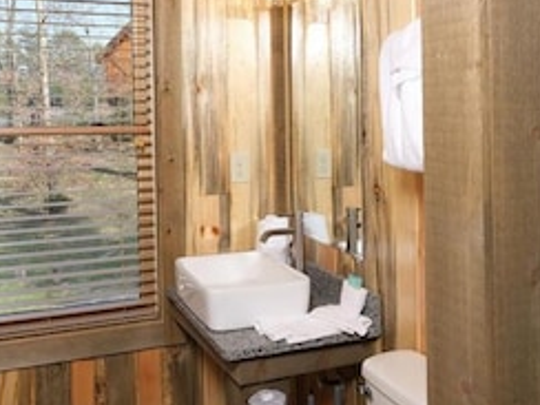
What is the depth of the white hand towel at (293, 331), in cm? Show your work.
Opposite edges: (257, 332), (337, 325)
True size: about 25.1 cm
Size in the image = sqrt((337 - 257)^2 + (332 - 325)^2) = 80 px
Focal length: about 640 px
Depth = focal length * true size / size in the image = 640 * 25.1 / 80 = 200.8 cm
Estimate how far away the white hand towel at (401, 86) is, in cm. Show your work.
Opposite edges: (399, 28), (402, 170)
True size: about 35.4 cm
Size in the image = sqrt((402 - 399)^2 + (170 - 28)^2) = 142 px
Depth = focal length * true size / size in the image = 640 * 35.4 / 142 = 159.5 cm
